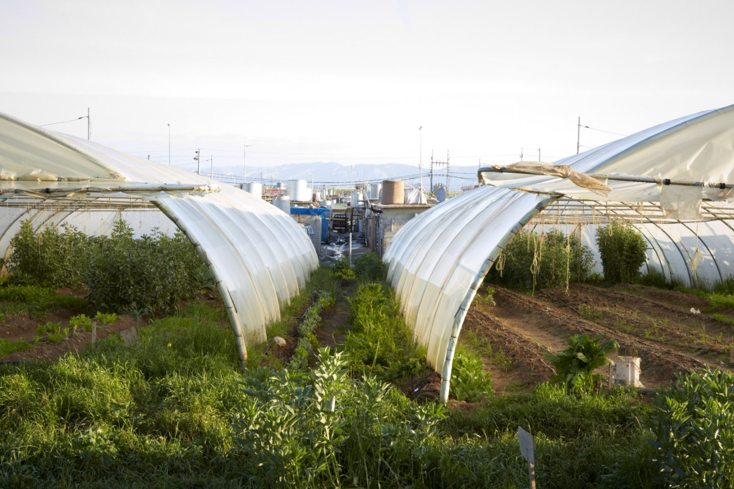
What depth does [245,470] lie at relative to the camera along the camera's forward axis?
3992 mm

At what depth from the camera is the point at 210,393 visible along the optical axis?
205 inches

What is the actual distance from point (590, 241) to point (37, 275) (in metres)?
14.7

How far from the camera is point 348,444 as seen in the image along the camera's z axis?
405cm

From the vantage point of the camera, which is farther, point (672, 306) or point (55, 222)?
point (55, 222)

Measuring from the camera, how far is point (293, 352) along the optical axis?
7828 mm

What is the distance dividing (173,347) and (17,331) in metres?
3.59

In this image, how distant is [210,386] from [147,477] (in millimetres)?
1490

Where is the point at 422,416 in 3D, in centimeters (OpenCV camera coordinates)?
(44, 137, 429)

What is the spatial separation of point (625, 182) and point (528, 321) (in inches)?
225

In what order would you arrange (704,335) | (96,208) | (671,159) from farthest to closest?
(96,208) > (704,335) > (671,159)

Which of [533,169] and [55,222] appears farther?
[55,222]

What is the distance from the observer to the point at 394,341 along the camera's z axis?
8.20 meters

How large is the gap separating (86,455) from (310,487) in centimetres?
186

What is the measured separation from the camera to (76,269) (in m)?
12.3

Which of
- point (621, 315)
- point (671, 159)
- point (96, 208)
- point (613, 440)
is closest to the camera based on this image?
point (613, 440)

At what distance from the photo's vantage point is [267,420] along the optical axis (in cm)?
365

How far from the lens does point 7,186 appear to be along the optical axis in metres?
4.88

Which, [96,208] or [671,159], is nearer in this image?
[671,159]

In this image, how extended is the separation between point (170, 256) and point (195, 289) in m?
1.22

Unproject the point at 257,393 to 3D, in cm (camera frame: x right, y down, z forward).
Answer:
(-79, 108, 388)

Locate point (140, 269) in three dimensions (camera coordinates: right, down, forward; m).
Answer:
(-3.93, 0.43, 9.34)

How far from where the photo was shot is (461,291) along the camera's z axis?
6.41 m
